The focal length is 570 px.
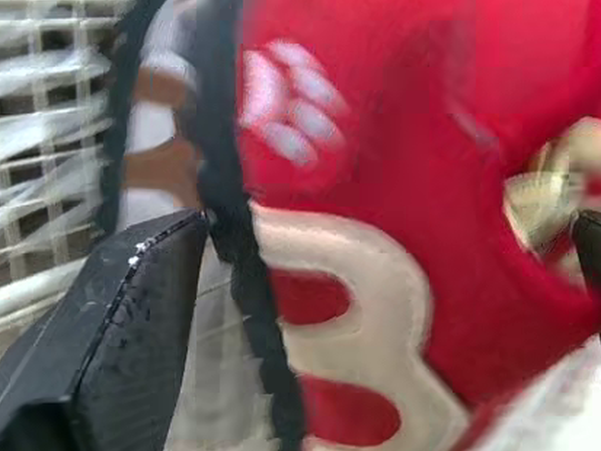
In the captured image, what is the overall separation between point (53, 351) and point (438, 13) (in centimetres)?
6.5

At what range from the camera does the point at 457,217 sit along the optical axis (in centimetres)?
8.2

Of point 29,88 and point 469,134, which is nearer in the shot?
point 469,134

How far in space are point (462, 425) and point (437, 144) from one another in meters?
0.052

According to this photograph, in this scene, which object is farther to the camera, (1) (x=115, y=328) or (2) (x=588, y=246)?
(2) (x=588, y=246)

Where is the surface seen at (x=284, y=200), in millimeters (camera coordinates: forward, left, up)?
(90, 2, 4)

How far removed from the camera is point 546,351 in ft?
0.290

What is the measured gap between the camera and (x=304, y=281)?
9.4 cm

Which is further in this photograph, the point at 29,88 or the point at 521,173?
the point at 29,88

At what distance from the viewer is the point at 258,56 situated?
3.42 inches

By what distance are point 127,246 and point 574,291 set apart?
66 mm

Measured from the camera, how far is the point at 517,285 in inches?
3.26

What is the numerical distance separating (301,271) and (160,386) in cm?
2.7

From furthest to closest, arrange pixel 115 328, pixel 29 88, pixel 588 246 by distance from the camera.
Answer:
1. pixel 29 88
2. pixel 588 246
3. pixel 115 328

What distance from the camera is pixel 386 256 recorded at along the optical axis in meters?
0.087

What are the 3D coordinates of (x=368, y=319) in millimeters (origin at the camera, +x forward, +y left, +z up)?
(92, -11, -15)

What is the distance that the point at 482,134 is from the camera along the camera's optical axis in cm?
7.9

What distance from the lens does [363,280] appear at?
0.089 metres

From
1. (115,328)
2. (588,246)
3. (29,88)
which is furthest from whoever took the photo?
(29,88)

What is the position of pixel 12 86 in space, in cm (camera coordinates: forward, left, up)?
(17.8, 8.7, 4.2)

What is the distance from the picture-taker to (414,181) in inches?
3.28

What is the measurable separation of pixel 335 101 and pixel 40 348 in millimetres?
49
